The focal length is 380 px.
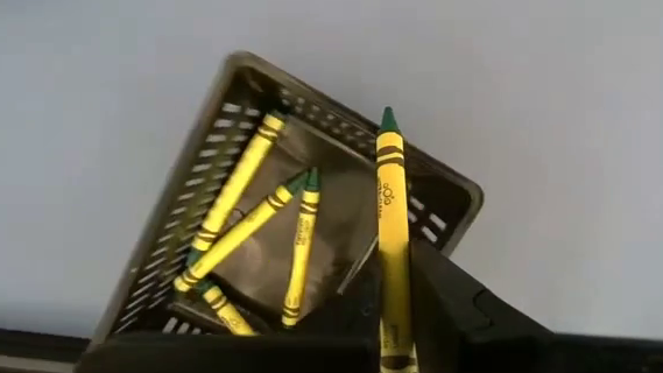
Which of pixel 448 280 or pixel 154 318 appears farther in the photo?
pixel 154 318

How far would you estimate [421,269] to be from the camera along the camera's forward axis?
81 mm

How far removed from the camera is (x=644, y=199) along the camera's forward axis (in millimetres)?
207

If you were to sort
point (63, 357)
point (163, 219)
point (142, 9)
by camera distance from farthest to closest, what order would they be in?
point (63, 357)
point (142, 9)
point (163, 219)

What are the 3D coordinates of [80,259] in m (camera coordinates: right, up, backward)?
(-0.132, -0.039, -0.202)

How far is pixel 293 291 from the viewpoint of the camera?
0.203 metres

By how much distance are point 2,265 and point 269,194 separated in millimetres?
145

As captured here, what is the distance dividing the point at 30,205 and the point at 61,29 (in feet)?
0.290

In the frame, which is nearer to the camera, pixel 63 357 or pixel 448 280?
pixel 448 280

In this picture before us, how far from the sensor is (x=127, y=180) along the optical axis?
194 millimetres

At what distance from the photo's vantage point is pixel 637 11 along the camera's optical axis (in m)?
0.184

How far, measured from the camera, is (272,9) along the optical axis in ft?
0.590

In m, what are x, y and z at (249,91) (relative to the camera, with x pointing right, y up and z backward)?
(-0.034, 0.040, -0.161)

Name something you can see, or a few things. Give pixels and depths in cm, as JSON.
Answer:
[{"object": "black basket", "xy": [185, 224], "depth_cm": 17.5}, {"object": "yellow crayon", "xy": [392, 213], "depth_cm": 10.0}]

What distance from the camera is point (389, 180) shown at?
4.11 inches

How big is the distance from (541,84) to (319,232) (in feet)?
0.459

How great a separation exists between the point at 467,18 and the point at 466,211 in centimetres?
10.0

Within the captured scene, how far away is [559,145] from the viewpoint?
0.198 metres
